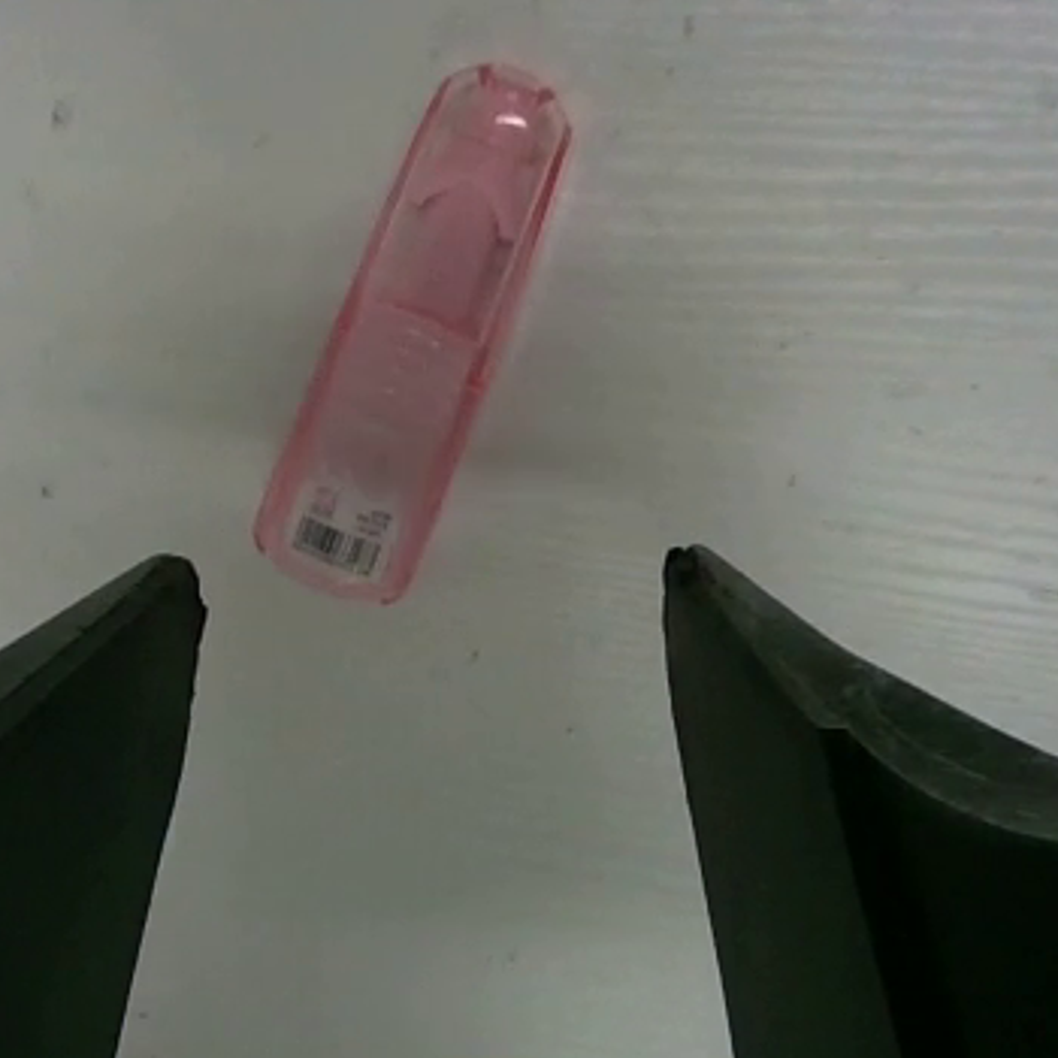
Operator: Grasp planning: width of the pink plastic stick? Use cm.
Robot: 2.5
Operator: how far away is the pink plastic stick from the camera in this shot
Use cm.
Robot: 18.4
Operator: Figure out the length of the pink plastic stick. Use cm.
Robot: 8.9
